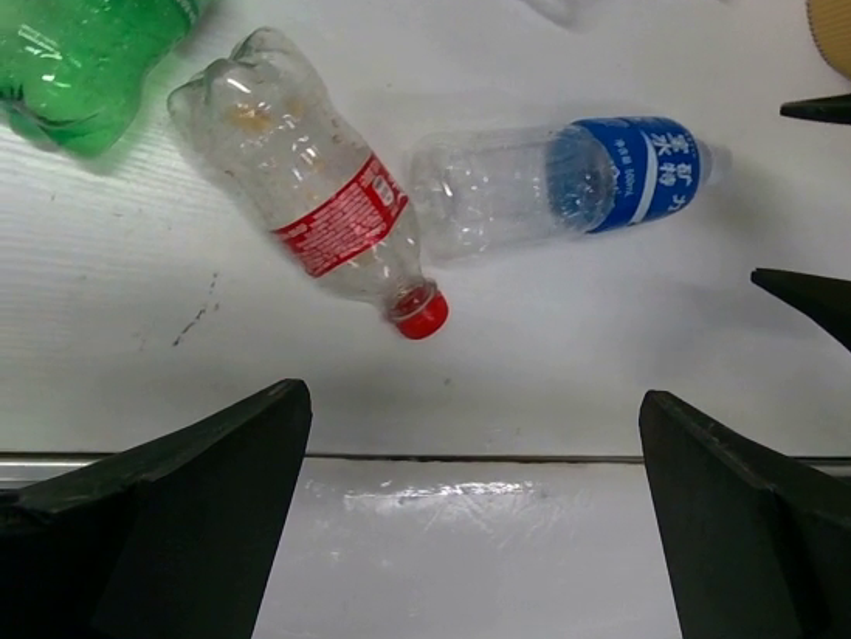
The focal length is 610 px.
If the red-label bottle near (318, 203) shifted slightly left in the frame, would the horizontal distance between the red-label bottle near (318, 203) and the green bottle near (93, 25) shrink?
yes
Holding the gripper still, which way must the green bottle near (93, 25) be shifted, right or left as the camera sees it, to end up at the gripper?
right
